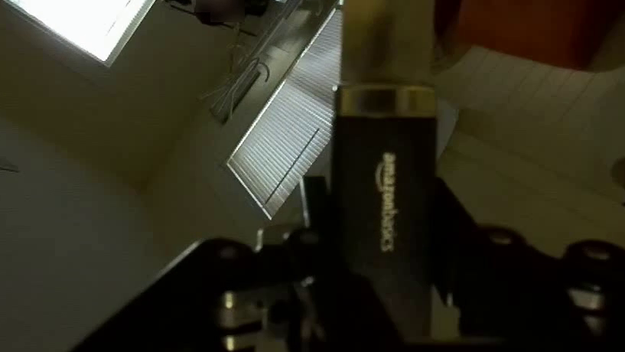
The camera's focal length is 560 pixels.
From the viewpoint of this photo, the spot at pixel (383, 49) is 15.1 centimeters away.
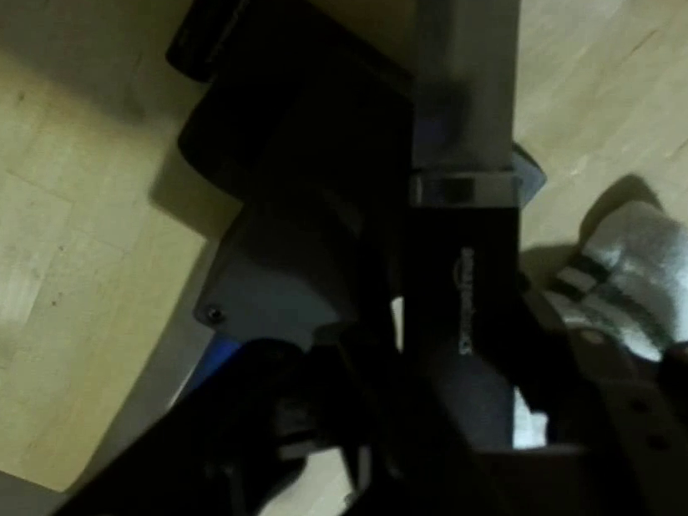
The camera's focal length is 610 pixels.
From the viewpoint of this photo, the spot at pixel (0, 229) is 20.8 centimeters away.
